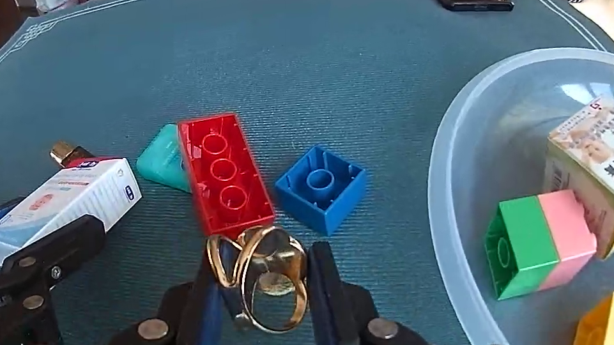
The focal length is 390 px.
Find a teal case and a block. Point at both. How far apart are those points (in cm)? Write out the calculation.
Teal case: at (161, 163), depth ≈ 21.9 cm
Block: at (324, 186), depth ≈ 18.6 cm
Offset in the image plane ≈ 8.8 cm
Depth offset = 21.9 - 18.6 = 3.3 cm
Total distance = sqrt(offset in the image plane^2 + depth offset^2) = sqrt(8.8^2 + 3.3^2) = 9.4 cm
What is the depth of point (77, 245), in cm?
14.2
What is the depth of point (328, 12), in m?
0.350
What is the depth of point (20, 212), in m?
0.158
